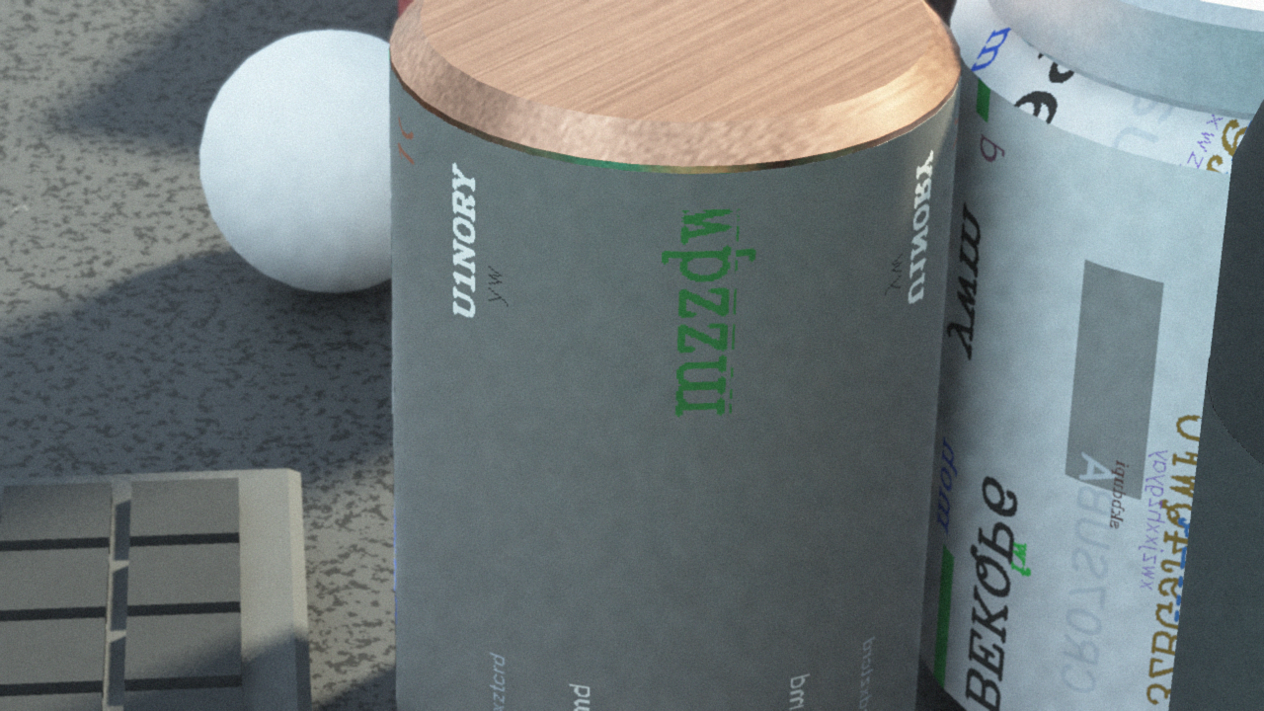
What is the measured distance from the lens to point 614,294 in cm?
43.0

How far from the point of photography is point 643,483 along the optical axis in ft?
1.45

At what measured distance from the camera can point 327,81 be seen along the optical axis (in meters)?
0.59

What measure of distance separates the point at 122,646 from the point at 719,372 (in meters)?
0.11

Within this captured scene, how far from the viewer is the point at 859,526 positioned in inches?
17.96

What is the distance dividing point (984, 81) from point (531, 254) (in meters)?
0.07

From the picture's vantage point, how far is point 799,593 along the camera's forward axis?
1.491 ft

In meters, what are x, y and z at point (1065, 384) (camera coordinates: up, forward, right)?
(-0.004, 0.462, 0.057)

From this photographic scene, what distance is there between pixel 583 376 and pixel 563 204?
0.077 ft

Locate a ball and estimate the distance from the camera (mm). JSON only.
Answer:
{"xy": [305, 161], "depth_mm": 592}

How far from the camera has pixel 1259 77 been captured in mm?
433

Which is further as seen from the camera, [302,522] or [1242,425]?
[302,522]

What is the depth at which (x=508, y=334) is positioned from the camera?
43.8cm

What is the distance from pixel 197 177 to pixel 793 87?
0.25 m

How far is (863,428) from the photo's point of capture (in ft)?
1.47

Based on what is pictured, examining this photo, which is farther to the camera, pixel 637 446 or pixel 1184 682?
pixel 637 446

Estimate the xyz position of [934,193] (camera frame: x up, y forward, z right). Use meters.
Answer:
(0.021, 0.445, 0.038)

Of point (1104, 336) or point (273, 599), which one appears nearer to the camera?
point (1104, 336)
